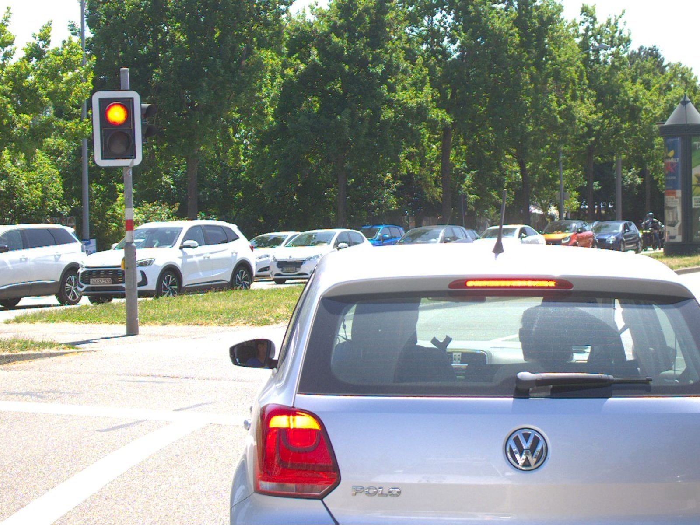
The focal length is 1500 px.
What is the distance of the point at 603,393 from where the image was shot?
4366 mm

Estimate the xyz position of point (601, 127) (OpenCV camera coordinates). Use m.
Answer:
(13.23, -7.03, 78.88)

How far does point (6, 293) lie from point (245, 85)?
1772 cm

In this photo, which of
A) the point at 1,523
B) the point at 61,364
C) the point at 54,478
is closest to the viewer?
the point at 1,523

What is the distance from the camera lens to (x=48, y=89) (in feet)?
126

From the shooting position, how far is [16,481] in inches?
354

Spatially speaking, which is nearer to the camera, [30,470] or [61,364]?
[30,470]

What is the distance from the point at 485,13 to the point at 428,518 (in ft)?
184

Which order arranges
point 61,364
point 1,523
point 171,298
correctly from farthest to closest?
point 171,298 > point 61,364 > point 1,523

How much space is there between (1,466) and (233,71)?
35446mm

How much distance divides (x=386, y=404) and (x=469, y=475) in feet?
1.41

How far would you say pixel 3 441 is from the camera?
10587mm

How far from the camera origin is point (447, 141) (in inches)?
2676

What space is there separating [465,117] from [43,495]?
4860 centimetres

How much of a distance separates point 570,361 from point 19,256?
24.7m

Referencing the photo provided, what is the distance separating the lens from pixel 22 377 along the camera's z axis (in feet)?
48.9

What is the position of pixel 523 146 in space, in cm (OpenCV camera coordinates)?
(808, -535, 6973)

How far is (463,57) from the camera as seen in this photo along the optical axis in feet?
213

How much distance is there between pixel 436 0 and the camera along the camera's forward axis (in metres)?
61.3

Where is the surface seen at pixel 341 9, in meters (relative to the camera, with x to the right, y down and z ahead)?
(-0.31, -9.20, 54.79)

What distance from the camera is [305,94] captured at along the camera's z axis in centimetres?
5458

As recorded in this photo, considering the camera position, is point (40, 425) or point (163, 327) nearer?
point (40, 425)

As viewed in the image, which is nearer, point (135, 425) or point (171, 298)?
point (135, 425)
